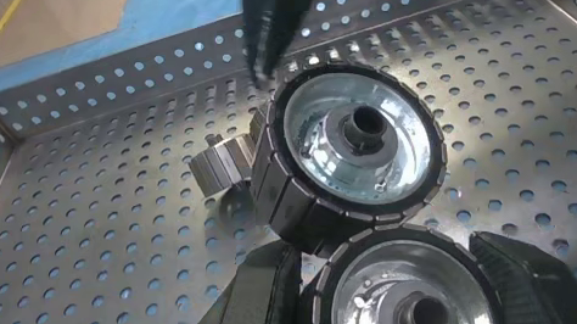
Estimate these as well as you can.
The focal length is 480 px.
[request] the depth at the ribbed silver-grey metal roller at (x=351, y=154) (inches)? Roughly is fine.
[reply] about 4 in
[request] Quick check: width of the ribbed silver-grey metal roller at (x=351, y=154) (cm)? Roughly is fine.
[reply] about 4 cm
